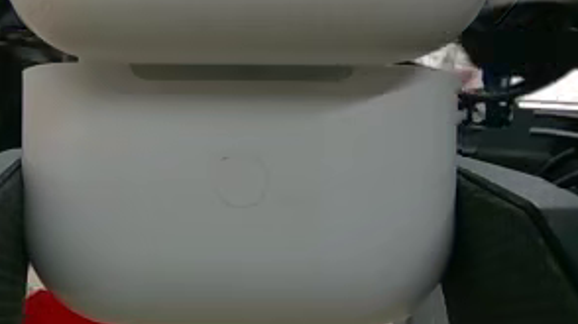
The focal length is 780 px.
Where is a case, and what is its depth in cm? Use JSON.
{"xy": [240, 95], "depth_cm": 8.6}
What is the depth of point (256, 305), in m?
0.086
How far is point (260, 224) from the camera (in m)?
0.086
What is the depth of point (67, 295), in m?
0.091
